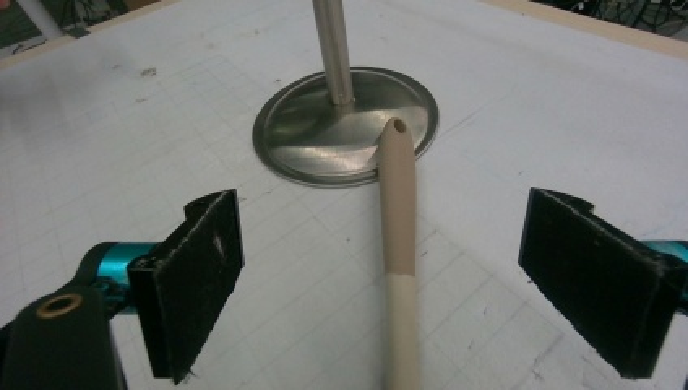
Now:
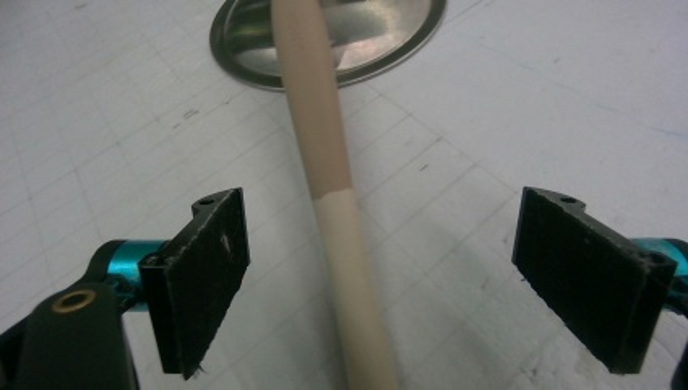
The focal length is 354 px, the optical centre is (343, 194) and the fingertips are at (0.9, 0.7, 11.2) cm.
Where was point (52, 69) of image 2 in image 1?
[120, 154]
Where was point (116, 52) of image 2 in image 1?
[173, 143]
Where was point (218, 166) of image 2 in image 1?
[261, 246]
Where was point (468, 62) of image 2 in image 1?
[456, 170]
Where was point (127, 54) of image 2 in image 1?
[183, 145]
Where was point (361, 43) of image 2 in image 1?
[374, 149]
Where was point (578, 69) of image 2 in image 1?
[536, 180]
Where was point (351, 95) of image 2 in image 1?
[367, 192]
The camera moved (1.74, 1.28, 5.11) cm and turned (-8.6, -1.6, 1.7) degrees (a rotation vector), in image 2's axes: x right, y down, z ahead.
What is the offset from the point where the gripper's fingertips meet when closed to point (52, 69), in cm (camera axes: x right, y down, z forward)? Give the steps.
Match in image 1: (120, 154)
Lens distortion: small
Corrected for the turn = (120, 154) rotated by (8.6, 1.6, -1.7) degrees = (126, 107)
Parallax in x = 126 - 52 = 74 px
Pixels from centre = 126 - 343 = -217 px
Depth = (focal length * move right - pixels from centre * move ahead) / parallax = (354 * 1.74 - (-217) * 5.11) / 74 = (615.96 - (-1108.87)) / 74 = 1724.83 / 74 = 23.3 cm
Right of the camera: about -19.3 cm
Down from the camera: about -8.4 cm
From the fingertips = (right, down, depth) - fingertips = (-19.3, -8.4, 23.3) - (0.9, 0.7, 11.2) = (-20.2, -9.1, 12.1) cm
Between the fingers? no
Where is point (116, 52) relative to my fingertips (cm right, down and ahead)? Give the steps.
Match in image 1: (173, 143)
Lens distortion: small
Corrected for the turn = (173, 143) rotated by (8.6, 1.6, -1.7) degrees = (177, 93)
Parallax in x = 177 - 116 = 61 px
Pixels from centre = 177 - 343 = -166 px
Depth = (focal length * move right - pixels from centre * move ahead) / parallax = (354 * 1.74 - (-166) * 5.11) / 61 = (615.96 - (-848.26)) / 61 = 1464.22 / 61 = 24.0 cm
Right of the camera: about -15.7 cm
Down from the camera: about -9.7 cm
From the fingertips = (right, down, depth) - fingertips = (-15.7, -9.7, 24.0) - (0.9, 0.7, 11.2) = (-16.6, -10.4, 12.8) cm
Between the fingers? no
